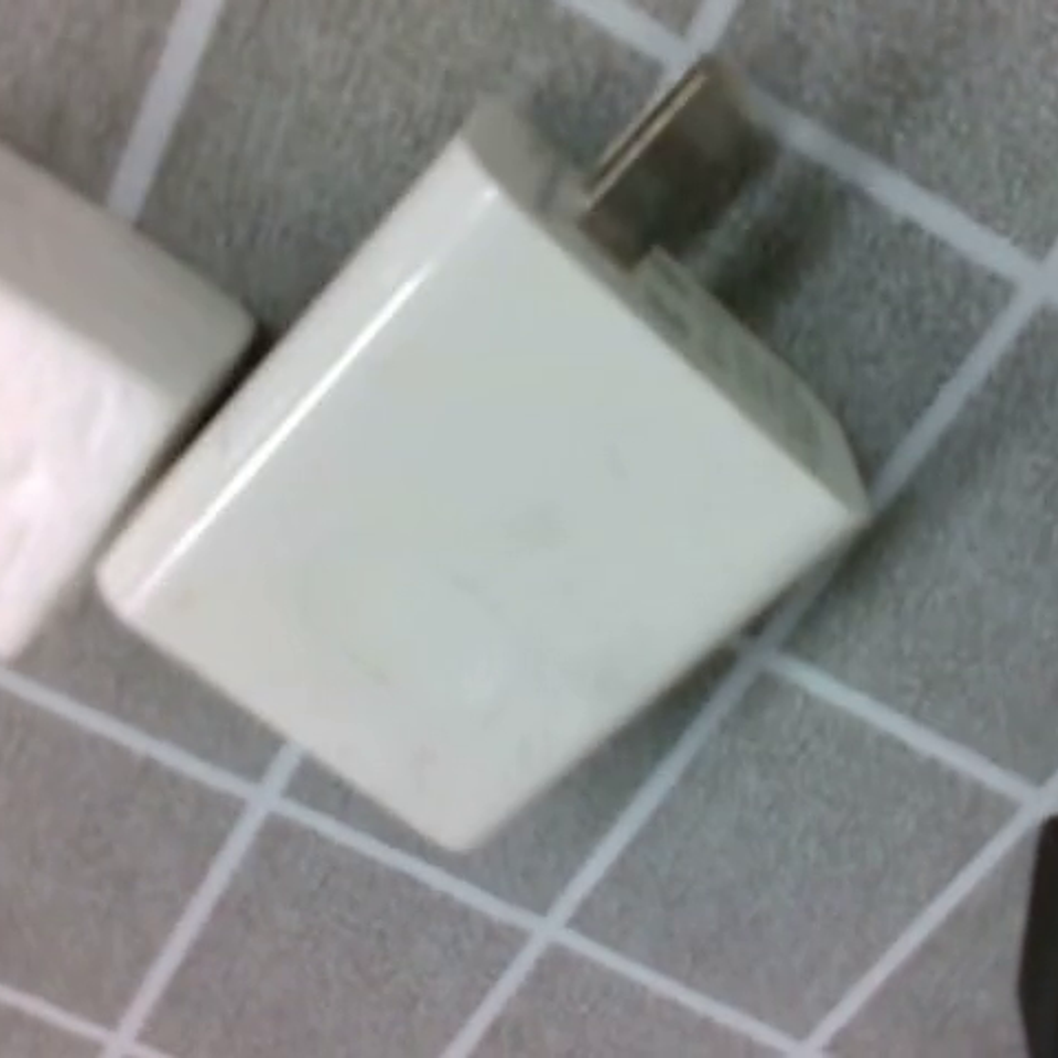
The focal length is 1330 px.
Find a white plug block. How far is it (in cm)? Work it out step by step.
Pixel: (512, 479)
Endpoints: (286, 337), (665, 687)
Apparent size = sqrt((665 - 286)**2 + (687 - 337)**2) = 516 px
Physical size ~ 4.4 cm
Depth = focal length * physical size / apparent size = 1330 * 4.4 / 516 = 11.3 cm
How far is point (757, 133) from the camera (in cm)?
12.5
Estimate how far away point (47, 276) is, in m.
0.111
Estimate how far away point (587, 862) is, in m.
0.166
